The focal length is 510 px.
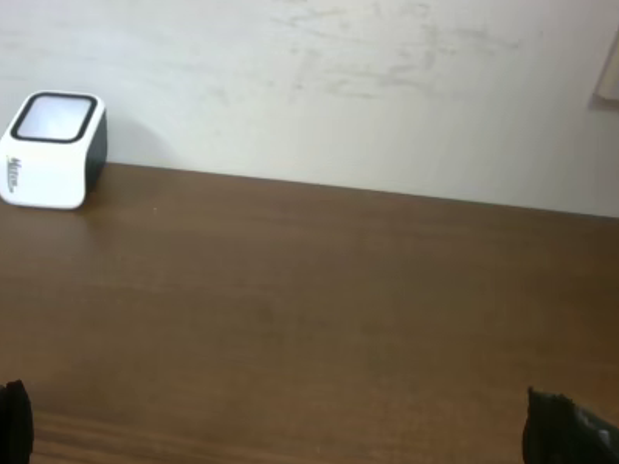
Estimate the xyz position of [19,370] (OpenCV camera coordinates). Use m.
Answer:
(-0.188, 0.090, 0.310)

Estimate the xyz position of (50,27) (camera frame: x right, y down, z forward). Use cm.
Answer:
(-29.5, -23.4, 54.7)

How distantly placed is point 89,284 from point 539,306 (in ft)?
1.277

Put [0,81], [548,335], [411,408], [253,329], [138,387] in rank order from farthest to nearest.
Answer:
[0,81]
[548,335]
[253,329]
[411,408]
[138,387]

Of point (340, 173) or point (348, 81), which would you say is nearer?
point (348, 81)

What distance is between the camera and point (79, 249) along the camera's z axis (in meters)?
0.441

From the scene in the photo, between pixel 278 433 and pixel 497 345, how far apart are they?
0.200 metres

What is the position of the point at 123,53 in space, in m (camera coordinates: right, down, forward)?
(-0.215, -0.206, 0.563)

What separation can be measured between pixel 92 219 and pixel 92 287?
12.0 cm

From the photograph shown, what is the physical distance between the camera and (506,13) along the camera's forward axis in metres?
0.555

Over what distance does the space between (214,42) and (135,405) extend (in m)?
0.414

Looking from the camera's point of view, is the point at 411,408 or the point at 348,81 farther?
the point at 348,81

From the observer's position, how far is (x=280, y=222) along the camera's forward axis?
1.761ft

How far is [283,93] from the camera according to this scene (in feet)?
1.936

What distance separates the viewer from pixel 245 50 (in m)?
0.565

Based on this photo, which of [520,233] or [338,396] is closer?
[338,396]

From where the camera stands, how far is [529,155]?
63.2 centimetres

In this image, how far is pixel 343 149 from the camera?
624 millimetres

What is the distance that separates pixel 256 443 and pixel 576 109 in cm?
53.2

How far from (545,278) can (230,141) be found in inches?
14.85

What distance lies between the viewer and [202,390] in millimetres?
319

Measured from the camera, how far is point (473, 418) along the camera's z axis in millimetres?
334

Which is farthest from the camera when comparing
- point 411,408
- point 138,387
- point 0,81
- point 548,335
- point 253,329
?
point 0,81
